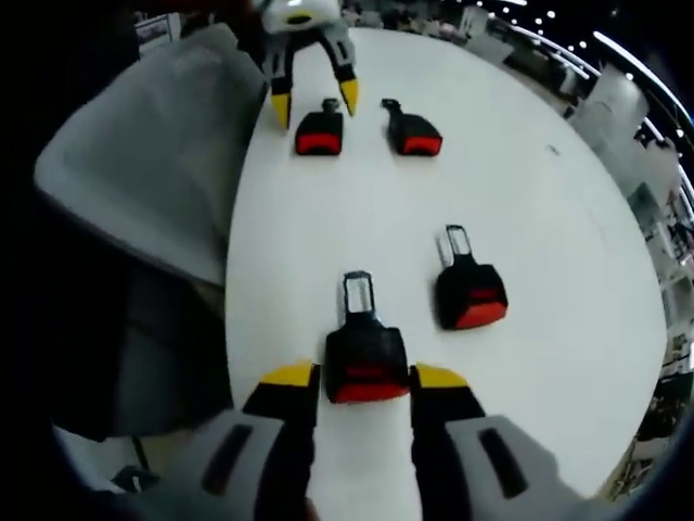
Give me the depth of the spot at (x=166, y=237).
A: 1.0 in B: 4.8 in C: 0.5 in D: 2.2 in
B
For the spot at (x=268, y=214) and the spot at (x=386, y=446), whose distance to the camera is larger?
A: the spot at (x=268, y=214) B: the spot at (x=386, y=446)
A
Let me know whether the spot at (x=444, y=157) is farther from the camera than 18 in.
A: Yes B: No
B
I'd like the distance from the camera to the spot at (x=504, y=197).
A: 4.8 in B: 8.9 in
B
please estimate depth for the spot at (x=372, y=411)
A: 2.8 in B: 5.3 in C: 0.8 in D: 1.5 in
B
